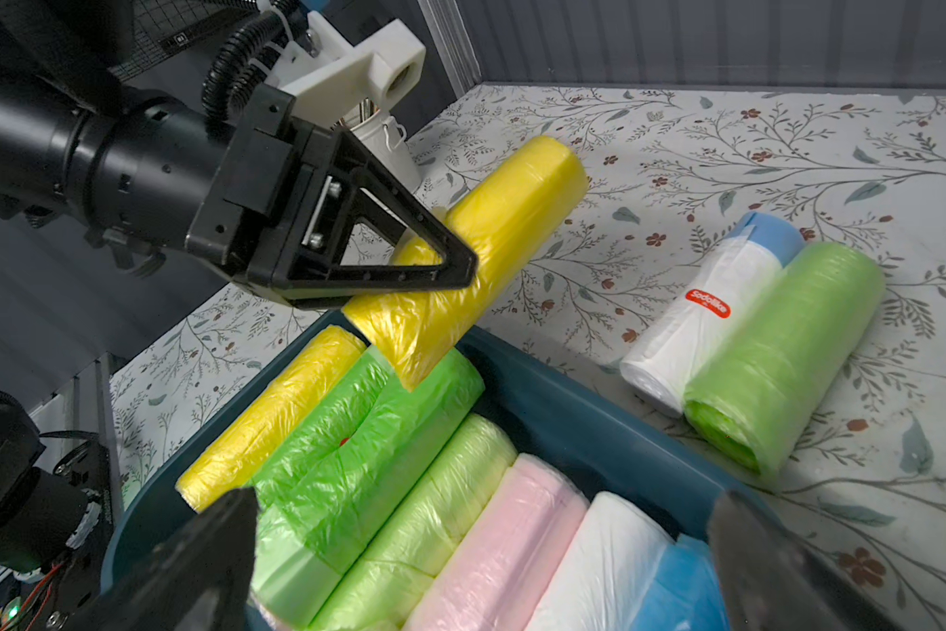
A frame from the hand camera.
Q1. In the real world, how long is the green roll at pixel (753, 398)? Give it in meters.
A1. 0.135 meters.

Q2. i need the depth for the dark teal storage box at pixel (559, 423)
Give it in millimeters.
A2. 276 millimeters from the camera.

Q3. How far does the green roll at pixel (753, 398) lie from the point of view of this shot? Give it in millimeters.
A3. It's roughly 232 millimeters from the lens.

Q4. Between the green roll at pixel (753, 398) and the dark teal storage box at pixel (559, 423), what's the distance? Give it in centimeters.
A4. About 10.6 centimeters, straight-line.

